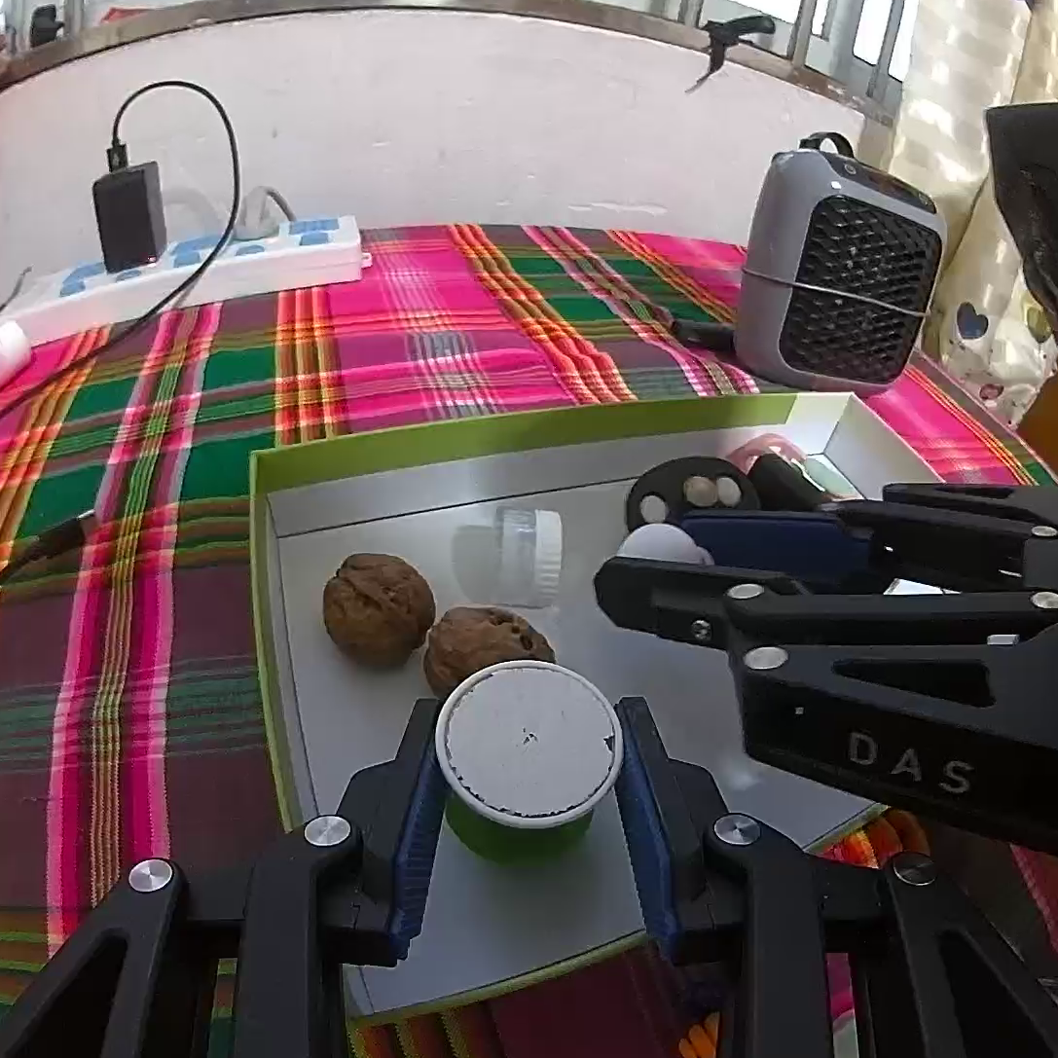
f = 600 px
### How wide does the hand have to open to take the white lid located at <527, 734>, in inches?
1.3 in.

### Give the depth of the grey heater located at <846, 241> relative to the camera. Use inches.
9.1 in.

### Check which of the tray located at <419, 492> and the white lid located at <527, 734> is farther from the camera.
The tray.

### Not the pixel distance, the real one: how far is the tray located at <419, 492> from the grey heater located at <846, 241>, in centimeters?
23.7 cm.

